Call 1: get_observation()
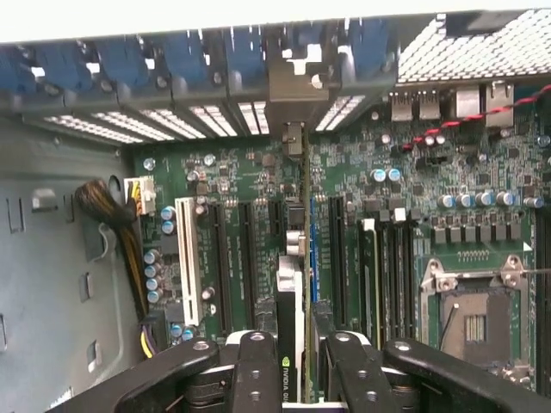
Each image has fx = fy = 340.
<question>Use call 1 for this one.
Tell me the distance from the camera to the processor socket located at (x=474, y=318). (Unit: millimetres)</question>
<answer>238 millimeters.</answer>
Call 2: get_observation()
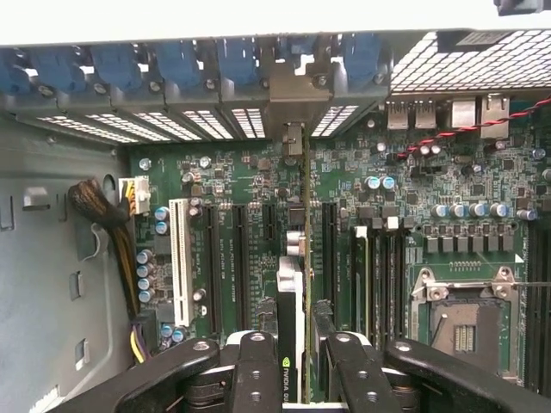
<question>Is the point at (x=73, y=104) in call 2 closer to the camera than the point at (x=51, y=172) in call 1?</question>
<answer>Yes.</answer>
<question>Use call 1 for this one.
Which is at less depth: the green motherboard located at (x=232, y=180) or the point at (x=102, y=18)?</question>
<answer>The point at (x=102, y=18).</answer>
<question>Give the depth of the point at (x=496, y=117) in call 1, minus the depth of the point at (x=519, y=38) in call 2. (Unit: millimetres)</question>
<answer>74 millimeters.</answer>
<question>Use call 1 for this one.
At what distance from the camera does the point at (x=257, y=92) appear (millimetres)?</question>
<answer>125 millimeters.</answer>
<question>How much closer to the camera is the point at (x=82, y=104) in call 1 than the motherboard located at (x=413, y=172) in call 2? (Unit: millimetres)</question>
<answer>105 millimeters.</answer>
